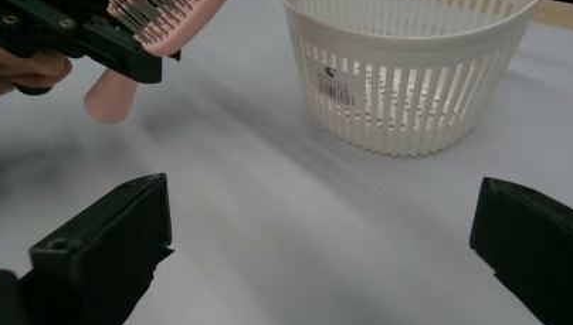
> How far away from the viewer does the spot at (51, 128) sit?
0.341 m.
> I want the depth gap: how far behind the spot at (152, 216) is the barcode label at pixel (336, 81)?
0.123 m.
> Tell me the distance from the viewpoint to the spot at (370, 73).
0.182 m.
